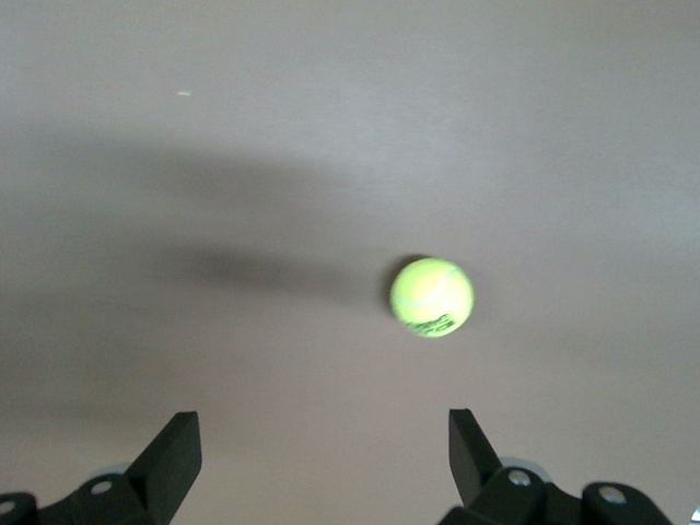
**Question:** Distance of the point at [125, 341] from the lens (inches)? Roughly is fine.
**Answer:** 15

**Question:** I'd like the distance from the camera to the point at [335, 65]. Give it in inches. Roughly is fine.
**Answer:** 14

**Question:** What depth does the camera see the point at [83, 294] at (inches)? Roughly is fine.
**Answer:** 15

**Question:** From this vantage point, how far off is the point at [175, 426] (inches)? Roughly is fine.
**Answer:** 5

